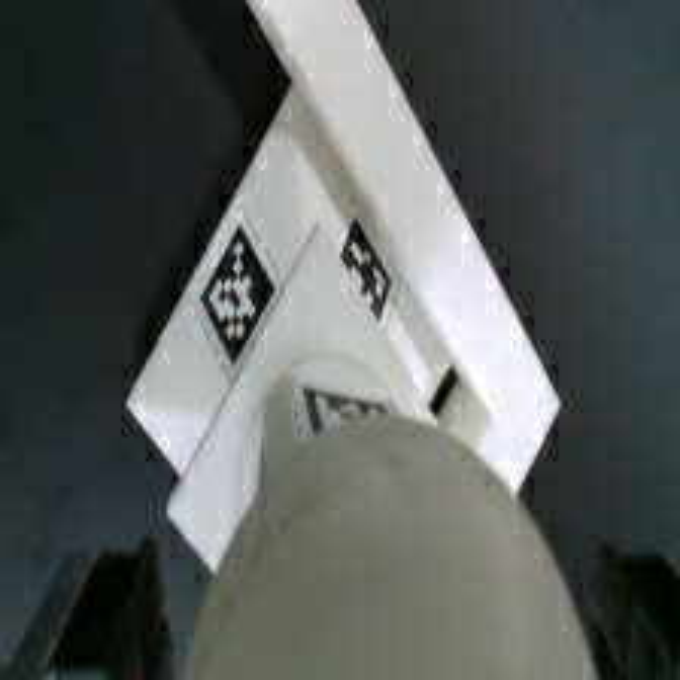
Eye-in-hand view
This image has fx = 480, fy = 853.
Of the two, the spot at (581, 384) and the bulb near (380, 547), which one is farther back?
It would be the spot at (581, 384).

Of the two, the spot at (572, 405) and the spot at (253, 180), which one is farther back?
It would be the spot at (572, 405).

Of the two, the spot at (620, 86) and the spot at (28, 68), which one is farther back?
It would be the spot at (620, 86).

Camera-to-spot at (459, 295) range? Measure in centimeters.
Close to 16.1 cm.

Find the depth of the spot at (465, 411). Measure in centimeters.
Roughly 17.3 cm from the viewpoint.

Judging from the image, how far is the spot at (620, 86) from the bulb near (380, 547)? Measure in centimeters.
Roughly 19.3 cm in a straight line.

